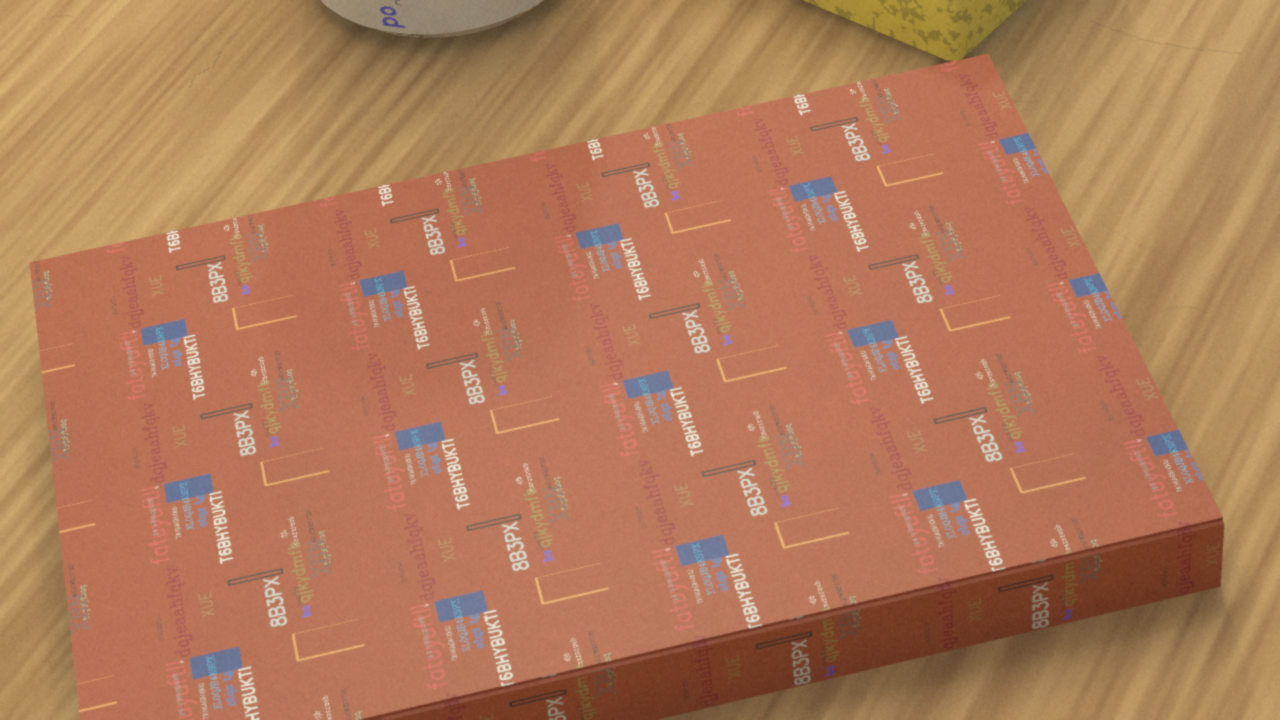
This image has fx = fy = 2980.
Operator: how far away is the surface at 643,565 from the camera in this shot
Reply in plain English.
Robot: From the viewpoint of this photo, the surface at 643,565 is 24.5 inches away.
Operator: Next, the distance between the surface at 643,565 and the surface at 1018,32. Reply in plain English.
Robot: distance from the surface at 643,565 to the surface at 1018,32 is roughly 8.6 inches
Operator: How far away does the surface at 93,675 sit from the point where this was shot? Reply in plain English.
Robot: The estimated depth of the surface at 93,675 from the camera is 24.3 inches.
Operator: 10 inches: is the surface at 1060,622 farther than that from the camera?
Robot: Yes.
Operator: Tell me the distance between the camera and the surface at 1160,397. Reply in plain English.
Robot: In camera coordinates, the surface at 1160,397 has a depth of 25.4 inches.
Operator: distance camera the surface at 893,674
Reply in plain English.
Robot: Looking through the camera, the surface at 893,674 is about 24.5 inches away.
